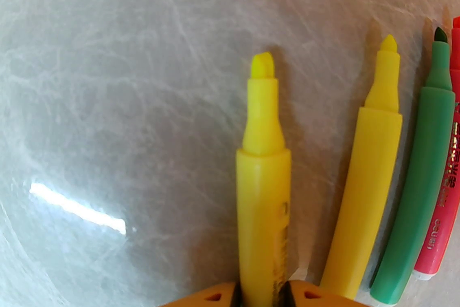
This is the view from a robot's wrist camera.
is the green pen near (x=424, y=151) left or right of the yellow pen near (x=261, y=168) in this picture?
Right.
The pink pen near (x=456, y=135) is the target. Which way does the yellow pen near (x=261, y=168) have to move in the image to reach it, right or left?
Right.
